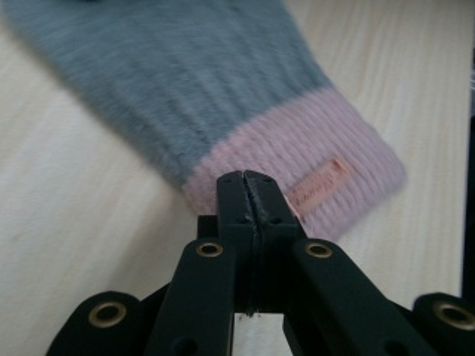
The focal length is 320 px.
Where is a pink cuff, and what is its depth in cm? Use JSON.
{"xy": [302, 168], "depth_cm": 12.7}
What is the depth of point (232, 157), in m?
0.115
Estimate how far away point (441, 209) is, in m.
0.151
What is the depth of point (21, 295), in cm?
9.9
